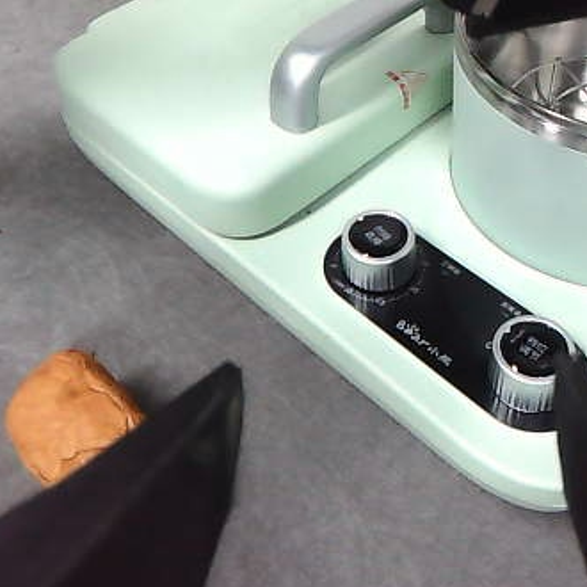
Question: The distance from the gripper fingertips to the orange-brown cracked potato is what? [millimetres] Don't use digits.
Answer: two hundred fifty millimetres

